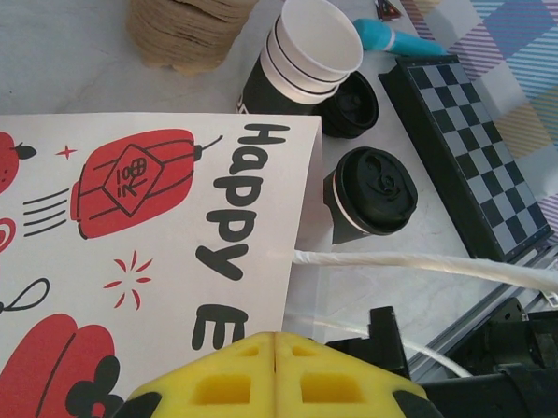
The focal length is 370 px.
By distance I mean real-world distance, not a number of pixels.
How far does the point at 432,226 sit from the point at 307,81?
0.319 meters

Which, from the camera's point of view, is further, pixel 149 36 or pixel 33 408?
pixel 149 36

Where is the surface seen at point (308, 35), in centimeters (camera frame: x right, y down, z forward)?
(2.7, -15.8, 33.5)

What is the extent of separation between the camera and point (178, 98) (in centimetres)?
41.2

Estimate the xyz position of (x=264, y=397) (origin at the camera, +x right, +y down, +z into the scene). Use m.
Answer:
(-0.003, 0.032, 0.061)

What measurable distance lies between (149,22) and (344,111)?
25.9cm

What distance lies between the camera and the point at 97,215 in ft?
0.519

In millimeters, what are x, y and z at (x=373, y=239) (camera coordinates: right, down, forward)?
(122, 39, 477)

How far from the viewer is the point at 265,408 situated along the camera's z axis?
0.058 m

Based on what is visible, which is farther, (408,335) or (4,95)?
(408,335)

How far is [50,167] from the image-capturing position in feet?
0.578

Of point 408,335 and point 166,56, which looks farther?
point 408,335

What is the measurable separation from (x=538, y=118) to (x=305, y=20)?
0.553 m

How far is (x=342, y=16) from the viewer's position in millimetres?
359

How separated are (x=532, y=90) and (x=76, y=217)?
77.2 cm

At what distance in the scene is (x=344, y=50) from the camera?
1.146ft

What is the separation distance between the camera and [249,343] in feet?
0.268

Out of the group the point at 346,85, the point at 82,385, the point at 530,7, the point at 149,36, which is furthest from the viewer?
the point at 530,7

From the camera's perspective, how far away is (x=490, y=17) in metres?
0.685

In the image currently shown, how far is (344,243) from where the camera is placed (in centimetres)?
45.2

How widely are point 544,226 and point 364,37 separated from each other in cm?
43.0

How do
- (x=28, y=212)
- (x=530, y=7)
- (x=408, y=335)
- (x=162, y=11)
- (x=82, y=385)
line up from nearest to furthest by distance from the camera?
(x=82, y=385) < (x=28, y=212) < (x=162, y=11) < (x=408, y=335) < (x=530, y=7)

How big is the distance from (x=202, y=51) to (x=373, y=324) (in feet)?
1.052
